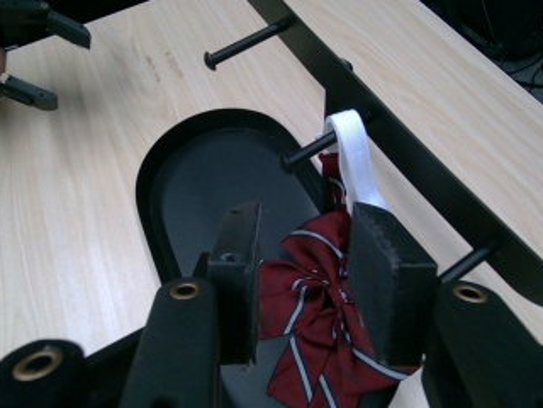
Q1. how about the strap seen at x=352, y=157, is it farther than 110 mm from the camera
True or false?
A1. true

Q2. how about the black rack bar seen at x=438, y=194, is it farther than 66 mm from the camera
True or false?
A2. true

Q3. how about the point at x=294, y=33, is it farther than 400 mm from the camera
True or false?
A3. false

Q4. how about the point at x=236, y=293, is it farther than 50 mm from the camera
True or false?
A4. true

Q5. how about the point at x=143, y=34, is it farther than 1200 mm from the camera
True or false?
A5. false

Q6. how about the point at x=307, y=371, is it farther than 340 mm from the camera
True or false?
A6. false

